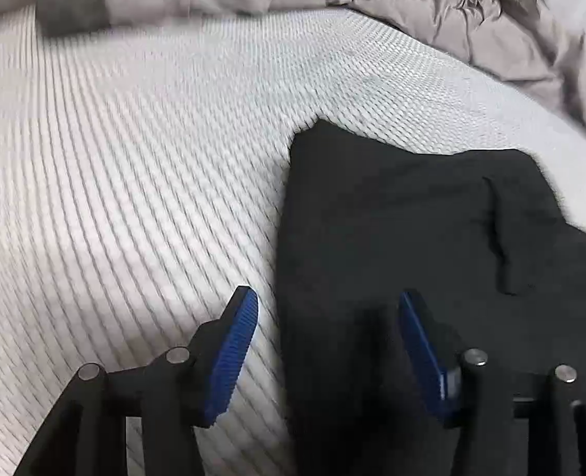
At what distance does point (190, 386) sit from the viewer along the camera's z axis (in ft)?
0.231

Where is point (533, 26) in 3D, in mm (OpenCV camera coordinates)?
(520, -468, 444)

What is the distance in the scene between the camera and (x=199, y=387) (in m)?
0.071

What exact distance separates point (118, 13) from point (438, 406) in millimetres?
422

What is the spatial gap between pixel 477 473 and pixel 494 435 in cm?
1.0

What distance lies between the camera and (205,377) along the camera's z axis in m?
0.073

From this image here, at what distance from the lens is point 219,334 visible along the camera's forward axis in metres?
0.091

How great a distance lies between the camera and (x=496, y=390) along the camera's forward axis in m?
0.059

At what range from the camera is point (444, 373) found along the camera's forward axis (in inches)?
2.75

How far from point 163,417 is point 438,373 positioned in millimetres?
66

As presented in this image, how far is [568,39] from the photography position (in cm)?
42.0

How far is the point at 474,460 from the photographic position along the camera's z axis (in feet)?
0.140

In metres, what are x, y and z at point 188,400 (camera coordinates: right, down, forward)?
(-0.025, 0.038, 0.066)

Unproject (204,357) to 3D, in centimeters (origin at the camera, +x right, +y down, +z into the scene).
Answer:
(-2.4, 3.2, 8.0)

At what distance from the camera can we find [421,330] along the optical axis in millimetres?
92
